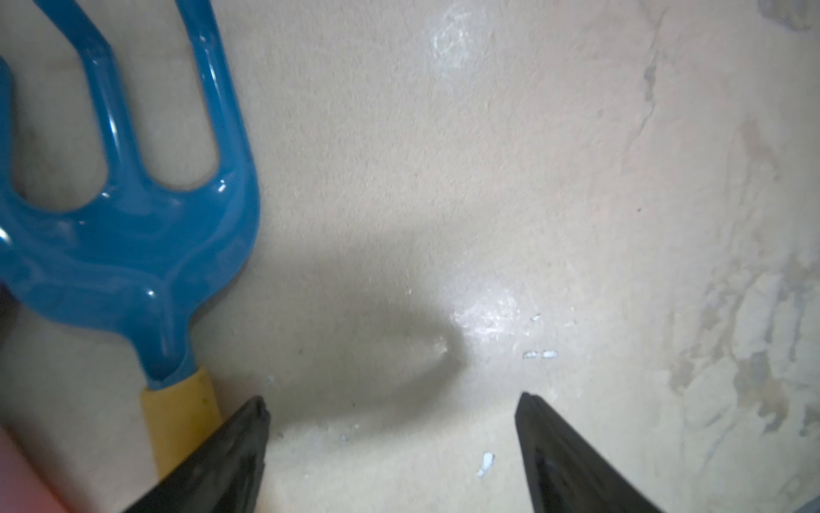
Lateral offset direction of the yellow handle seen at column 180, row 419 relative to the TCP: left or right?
Left
